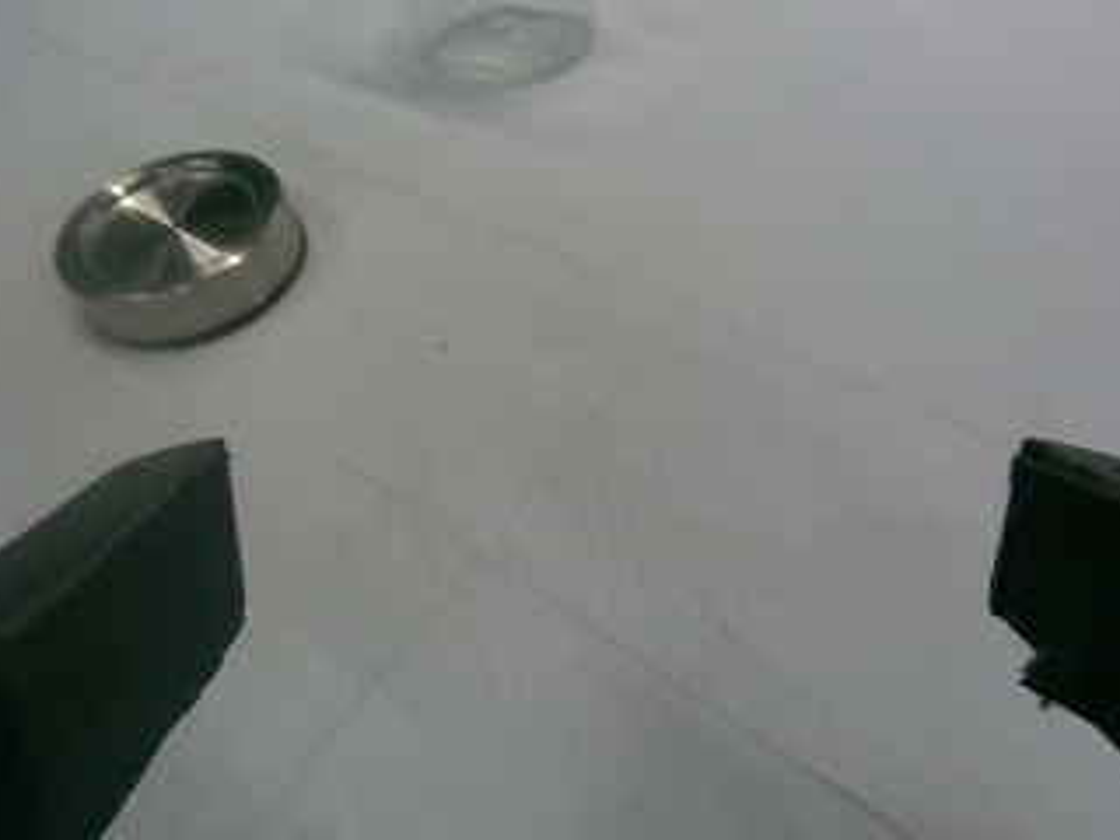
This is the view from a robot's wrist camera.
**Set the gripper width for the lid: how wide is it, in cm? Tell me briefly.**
Just about 6.5 centimeters.

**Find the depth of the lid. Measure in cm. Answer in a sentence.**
That's 23.0 centimeters.

